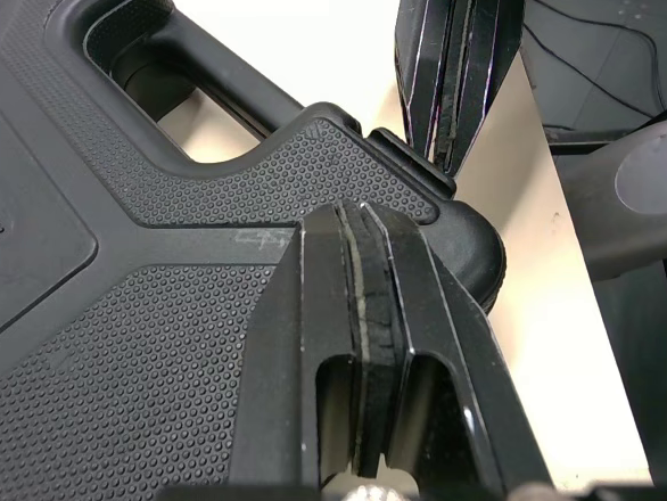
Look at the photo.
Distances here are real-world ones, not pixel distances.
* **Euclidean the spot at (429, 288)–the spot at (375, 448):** 2.4 centimeters
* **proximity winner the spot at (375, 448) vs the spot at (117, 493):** the spot at (375, 448)
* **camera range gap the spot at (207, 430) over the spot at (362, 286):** 2.3 centimeters
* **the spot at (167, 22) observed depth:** 17.2 centimeters
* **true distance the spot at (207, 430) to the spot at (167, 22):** 15.6 centimeters
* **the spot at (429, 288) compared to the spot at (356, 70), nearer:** the spot at (429, 288)
